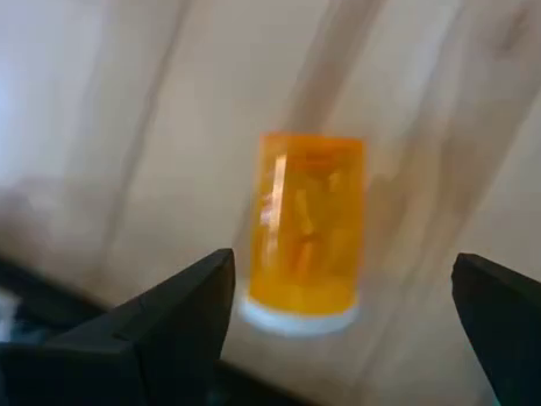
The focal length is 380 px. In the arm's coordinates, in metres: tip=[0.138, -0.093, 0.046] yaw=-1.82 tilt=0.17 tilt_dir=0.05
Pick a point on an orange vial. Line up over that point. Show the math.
Orange vial: pixel (306, 225)
Where the gripper would land: (341, 238)
Error right in the picture ≈ -0.012 m
Error up in the picture ≈ 0.006 m
Picture right, in the arm's axes = (cos(yaw), sin(yaw)) = (cos(-1.82), sin(-1.82)) = (-0.247, -0.969)
Picture up, in the arm's axes = (-sin(yaw), cos(yaw)) = (0.969, -0.247)
Move = error right × picture right + error up × picture up = -0.012 × (-0.247, -0.969) + 0.006 × (0.969, -0.247) = (0.009, 0.010) m
Target = tip + move = (0.138, -0.093) + (0.009, 0.010) = (0.147, -0.083) m
Distance to move = √(0.009² + 0.010²) = 0.013 m
Lined up before moving (within 0.02 m)? 0.013 < 0.02, so yes
